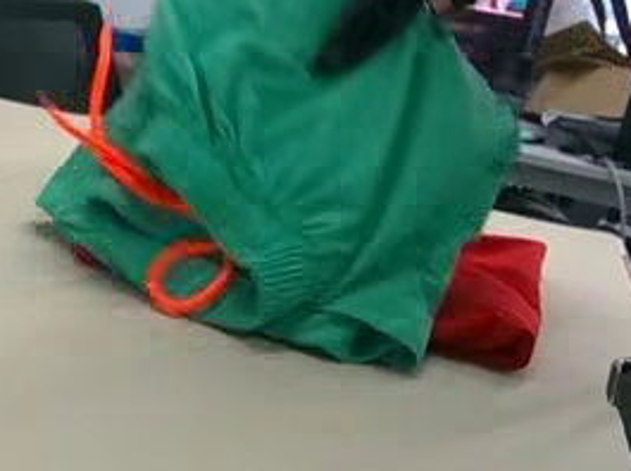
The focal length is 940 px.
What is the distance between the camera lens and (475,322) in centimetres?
43.9

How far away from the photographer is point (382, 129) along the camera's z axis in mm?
438

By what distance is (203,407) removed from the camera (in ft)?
1.11

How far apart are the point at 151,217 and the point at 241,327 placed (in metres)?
0.08

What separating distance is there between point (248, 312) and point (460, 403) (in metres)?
0.10

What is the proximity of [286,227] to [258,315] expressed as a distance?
4.3 centimetres

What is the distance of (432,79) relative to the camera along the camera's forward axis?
1.467ft

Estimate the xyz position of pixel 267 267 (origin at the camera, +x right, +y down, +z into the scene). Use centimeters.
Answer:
(-2.2, 1.5, 41.7)

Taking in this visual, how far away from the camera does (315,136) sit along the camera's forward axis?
43.9 cm

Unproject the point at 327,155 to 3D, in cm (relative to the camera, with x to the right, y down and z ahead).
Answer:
(0.4, -3.6, 43.6)

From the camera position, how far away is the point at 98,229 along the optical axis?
45.2 cm

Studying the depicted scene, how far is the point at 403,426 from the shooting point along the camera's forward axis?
36.2cm

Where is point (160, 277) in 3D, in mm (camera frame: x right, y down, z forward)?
(-73, 20, 434)

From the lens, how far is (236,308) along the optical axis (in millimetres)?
419

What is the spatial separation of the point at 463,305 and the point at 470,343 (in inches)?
0.71

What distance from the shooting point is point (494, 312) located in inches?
17.34

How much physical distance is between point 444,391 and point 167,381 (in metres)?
0.12
